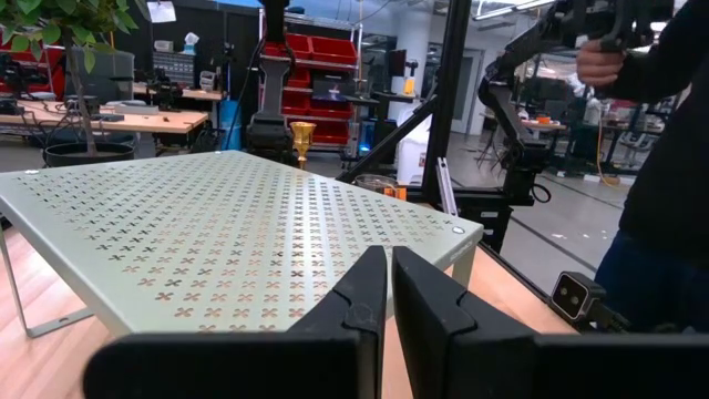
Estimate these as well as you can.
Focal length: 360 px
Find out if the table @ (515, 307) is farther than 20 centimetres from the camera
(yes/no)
Yes.
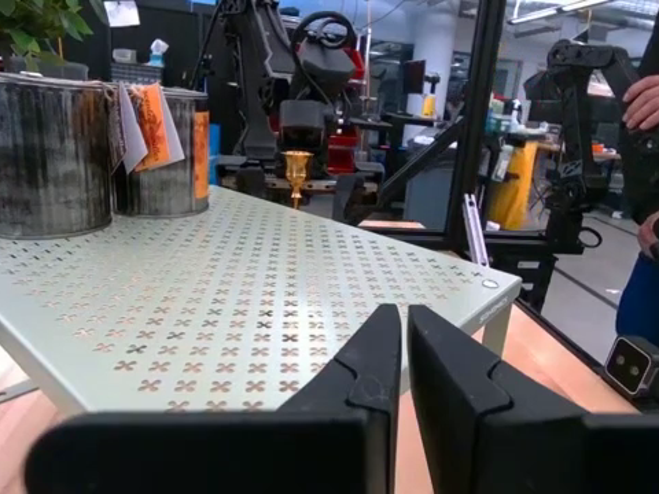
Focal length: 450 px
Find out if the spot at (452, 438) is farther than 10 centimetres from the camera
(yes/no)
No.
